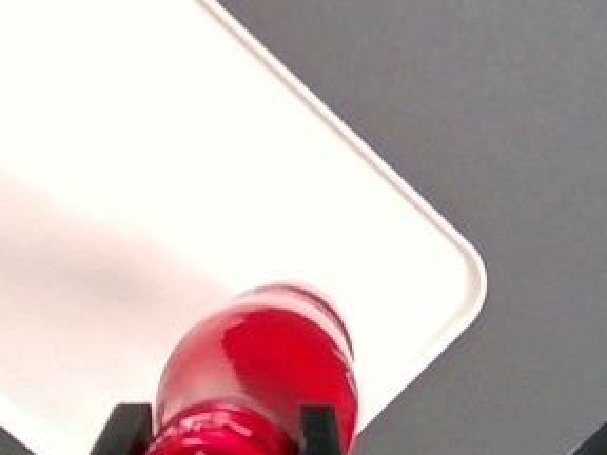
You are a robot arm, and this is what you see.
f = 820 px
Q: Report the depth value at point (428, 441). Tell me briefly.
A: About 50.3 cm.
Q: Report the depth value at point (62, 108). Tell me briefly.
A: About 43.4 cm.
Q: Report the depth value at point (361, 287). Tell me briefly.
A: About 47.6 cm.
Q: Report the depth value at point (256, 112). Tell me briefly.
A: About 44.5 cm.
Q: Report the depth value at point (536, 112). Tell me briefly.
A: About 46.2 cm.
Q: Report the depth value at point (230, 188). Tell me briefly.
A: About 45.4 cm.
Q: Give me the direct distance from point (230, 188) to point (62, 108). Tell me briefly.
A: Roughly 10.2 cm.
